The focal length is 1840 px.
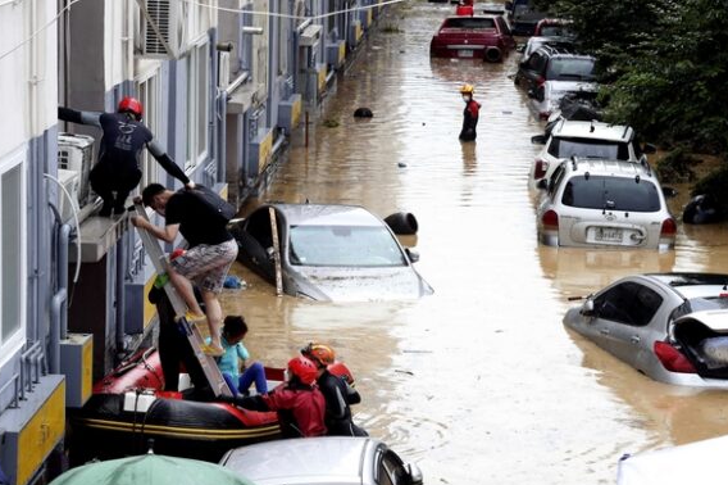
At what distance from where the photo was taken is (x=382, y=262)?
21.9 metres

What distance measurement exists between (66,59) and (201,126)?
6788 millimetres

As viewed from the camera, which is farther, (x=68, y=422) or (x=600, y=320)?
(x=600, y=320)

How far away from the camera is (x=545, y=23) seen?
163ft

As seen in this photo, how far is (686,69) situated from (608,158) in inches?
82.7

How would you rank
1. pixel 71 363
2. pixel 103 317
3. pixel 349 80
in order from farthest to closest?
pixel 349 80 → pixel 103 317 → pixel 71 363

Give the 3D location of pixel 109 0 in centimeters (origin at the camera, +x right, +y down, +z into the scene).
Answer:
(-232, -221, 1678)

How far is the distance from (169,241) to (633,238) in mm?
10818

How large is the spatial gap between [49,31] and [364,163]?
798 inches

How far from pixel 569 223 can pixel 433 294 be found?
11.9 feet

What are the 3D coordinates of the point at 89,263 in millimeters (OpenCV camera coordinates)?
(-2509, 193, 16780)

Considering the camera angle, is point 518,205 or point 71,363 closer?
point 71,363

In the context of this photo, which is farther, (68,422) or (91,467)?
(68,422)

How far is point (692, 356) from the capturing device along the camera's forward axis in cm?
1719

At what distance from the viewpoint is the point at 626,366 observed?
18.4 meters

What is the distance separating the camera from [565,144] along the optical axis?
2939 centimetres

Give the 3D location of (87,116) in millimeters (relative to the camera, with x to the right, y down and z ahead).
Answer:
(-2418, -1105, 16085)

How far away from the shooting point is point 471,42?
49.7 metres

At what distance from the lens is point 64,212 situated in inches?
569

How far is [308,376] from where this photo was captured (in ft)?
45.5

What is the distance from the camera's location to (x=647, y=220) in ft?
81.3

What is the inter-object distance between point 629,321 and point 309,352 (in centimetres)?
529

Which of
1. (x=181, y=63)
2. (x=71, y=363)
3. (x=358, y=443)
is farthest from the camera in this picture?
(x=181, y=63)
